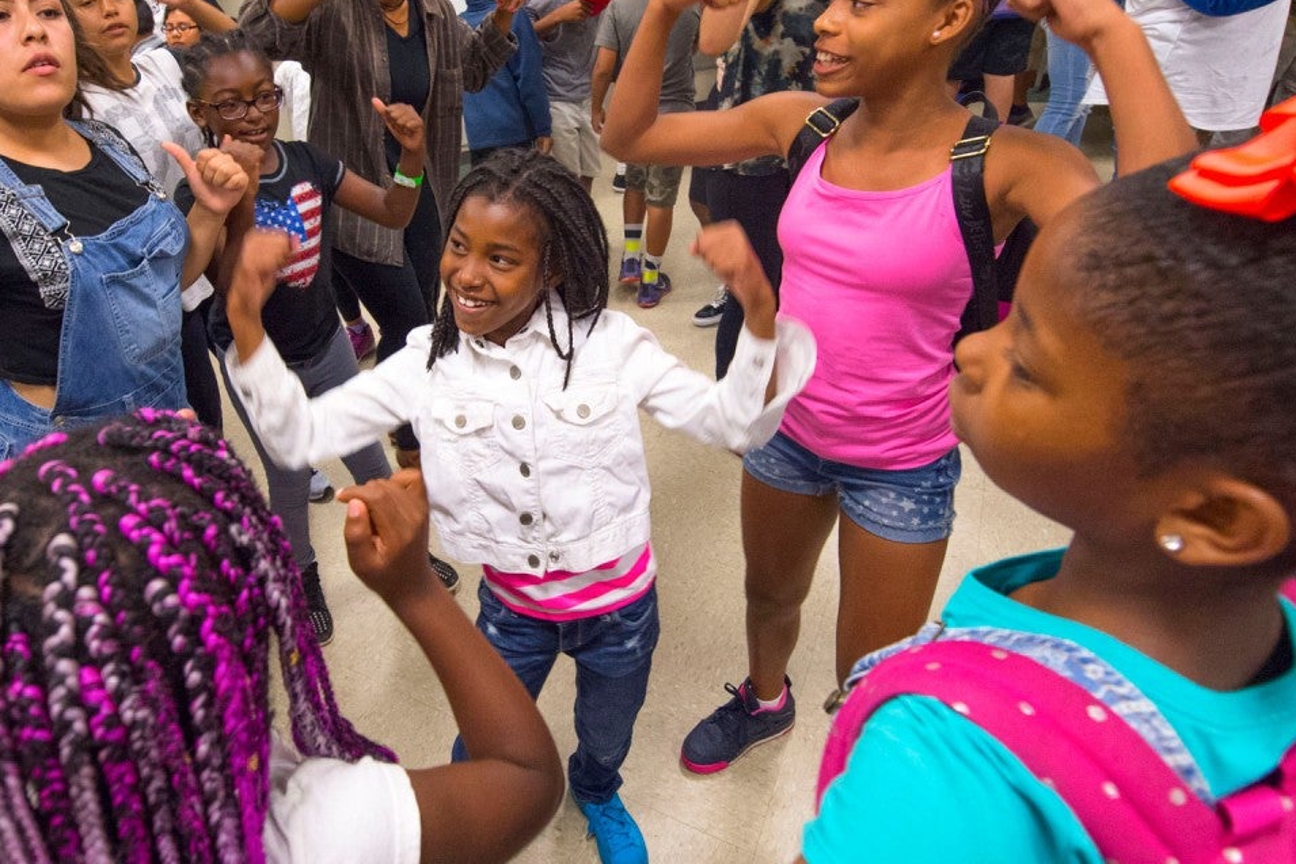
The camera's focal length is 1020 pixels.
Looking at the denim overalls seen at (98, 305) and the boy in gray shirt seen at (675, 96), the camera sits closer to the denim overalls.
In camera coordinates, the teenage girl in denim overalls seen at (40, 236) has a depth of 1.49 m.
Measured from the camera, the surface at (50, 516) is 0.88 m away.
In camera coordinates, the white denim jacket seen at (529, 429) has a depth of 1.46 m.
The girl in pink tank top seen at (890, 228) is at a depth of 1.46 m.
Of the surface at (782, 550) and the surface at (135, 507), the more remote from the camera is the surface at (782, 550).
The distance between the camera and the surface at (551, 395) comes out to 1.46 m.
